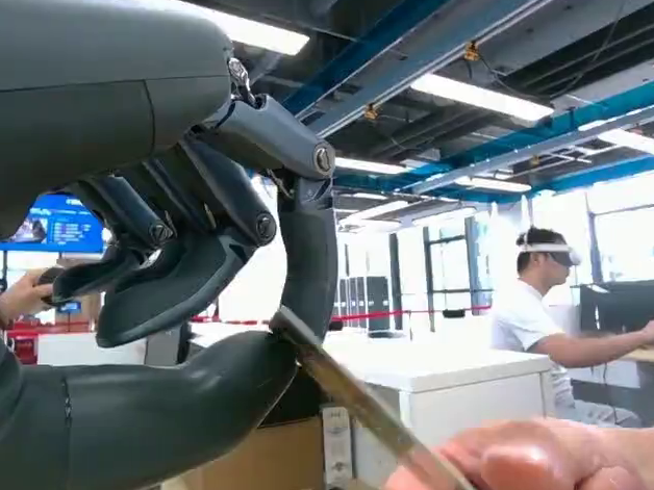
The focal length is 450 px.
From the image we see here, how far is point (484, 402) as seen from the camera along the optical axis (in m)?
0.494

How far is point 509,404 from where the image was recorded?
20.10 inches

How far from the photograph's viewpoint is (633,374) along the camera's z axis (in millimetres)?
2239

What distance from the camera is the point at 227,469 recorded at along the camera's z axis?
72.2cm

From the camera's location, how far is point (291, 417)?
785 millimetres

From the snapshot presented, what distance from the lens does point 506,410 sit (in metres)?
0.508

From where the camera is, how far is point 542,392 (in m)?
0.537

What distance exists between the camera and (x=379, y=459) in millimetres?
792
